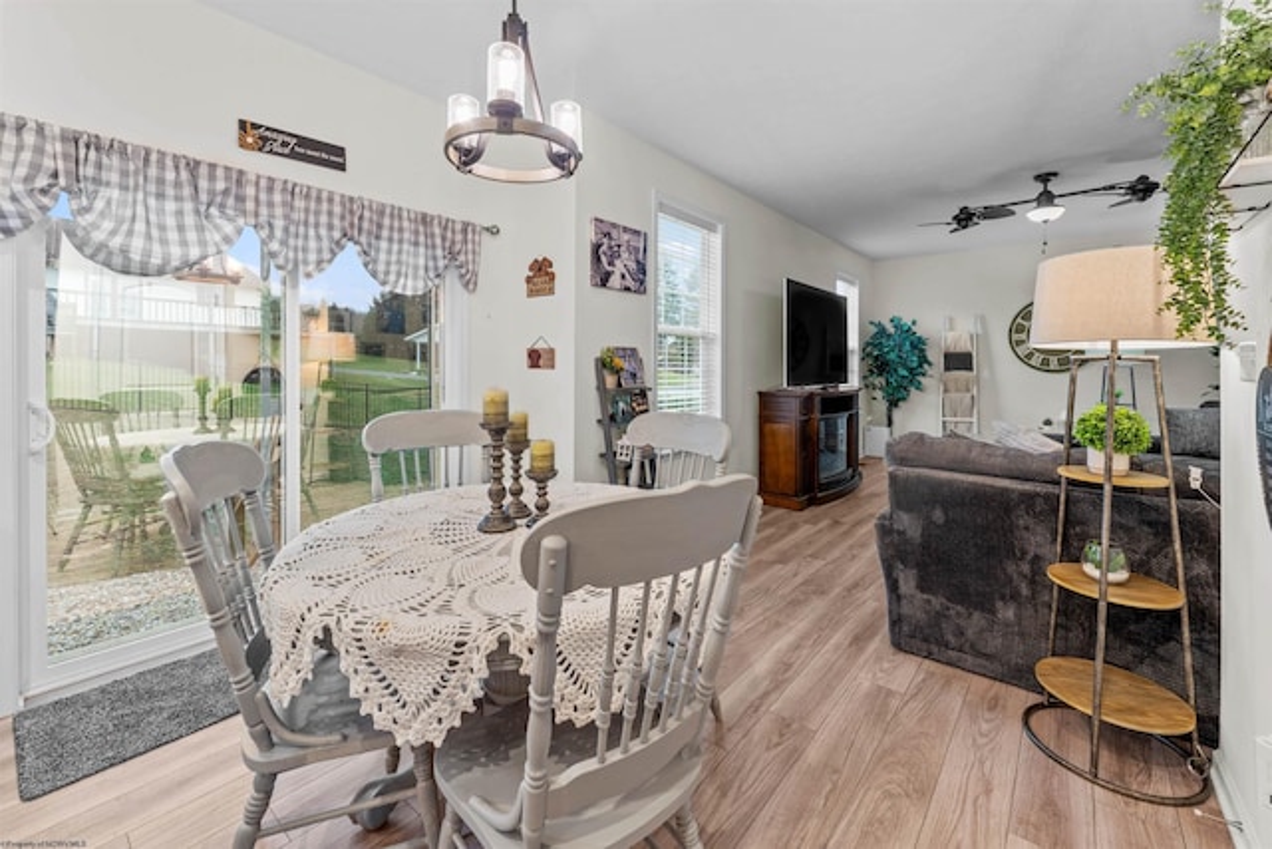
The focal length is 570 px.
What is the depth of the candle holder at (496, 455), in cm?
150.4
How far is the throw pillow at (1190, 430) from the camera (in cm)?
252.1
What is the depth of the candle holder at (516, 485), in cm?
155.7
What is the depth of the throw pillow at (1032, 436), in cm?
248.5
